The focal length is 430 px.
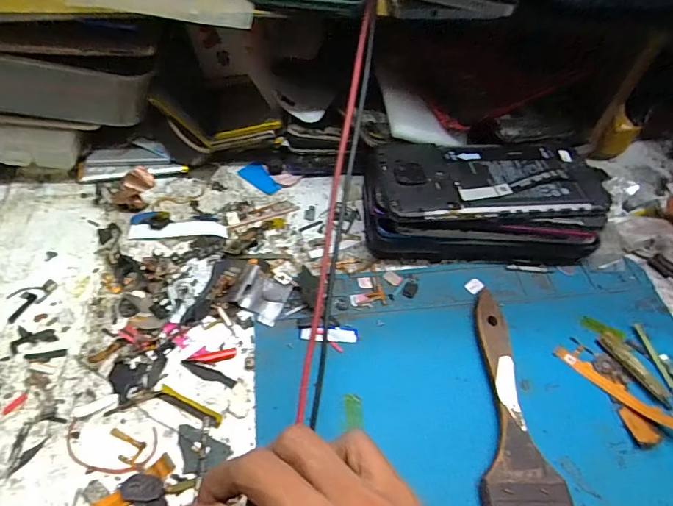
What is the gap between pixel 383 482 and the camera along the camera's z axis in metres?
0.182

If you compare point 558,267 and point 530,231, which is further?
point 558,267

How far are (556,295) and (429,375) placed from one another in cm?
12.2

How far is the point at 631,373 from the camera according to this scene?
0.930ft

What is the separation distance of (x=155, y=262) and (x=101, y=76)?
0.469 ft

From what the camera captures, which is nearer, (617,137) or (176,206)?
(176,206)

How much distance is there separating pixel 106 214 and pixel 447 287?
26.5cm

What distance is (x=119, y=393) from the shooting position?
0.834 feet

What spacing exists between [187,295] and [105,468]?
109 mm

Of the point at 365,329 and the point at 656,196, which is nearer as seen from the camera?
the point at 365,329

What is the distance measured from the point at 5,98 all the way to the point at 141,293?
0.592 feet

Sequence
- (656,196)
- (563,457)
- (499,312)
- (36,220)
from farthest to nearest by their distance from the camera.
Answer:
(656,196), (36,220), (499,312), (563,457)

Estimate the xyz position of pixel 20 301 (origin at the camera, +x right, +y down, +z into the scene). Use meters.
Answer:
(-0.209, 0.032, 0.287)

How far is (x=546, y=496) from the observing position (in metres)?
0.228

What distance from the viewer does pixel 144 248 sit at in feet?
1.050

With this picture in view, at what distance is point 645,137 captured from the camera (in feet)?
1.455

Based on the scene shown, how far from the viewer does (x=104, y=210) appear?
0.337 meters

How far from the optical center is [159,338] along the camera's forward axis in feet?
0.902

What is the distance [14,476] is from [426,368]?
235 mm

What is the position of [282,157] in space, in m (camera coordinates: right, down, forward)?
(-0.046, -0.082, 0.374)

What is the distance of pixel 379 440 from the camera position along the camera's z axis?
25.1cm

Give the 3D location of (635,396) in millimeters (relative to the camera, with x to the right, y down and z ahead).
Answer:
(188, 90, 273)

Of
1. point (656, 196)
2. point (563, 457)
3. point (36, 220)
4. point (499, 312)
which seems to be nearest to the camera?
point (563, 457)
